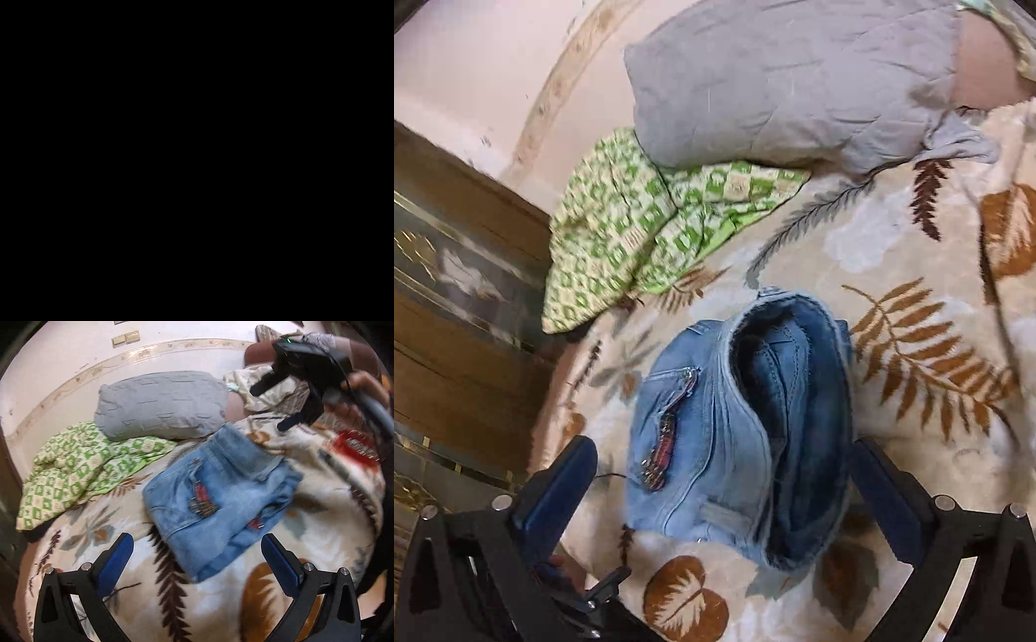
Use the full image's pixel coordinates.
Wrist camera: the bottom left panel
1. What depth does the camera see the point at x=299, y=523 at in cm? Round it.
18 centimetres
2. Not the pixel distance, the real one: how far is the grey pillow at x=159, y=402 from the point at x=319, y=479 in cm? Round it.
55 centimetres
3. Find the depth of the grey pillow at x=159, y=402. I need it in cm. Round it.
49 centimetres
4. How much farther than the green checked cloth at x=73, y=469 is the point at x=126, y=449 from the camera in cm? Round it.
12 centimetres
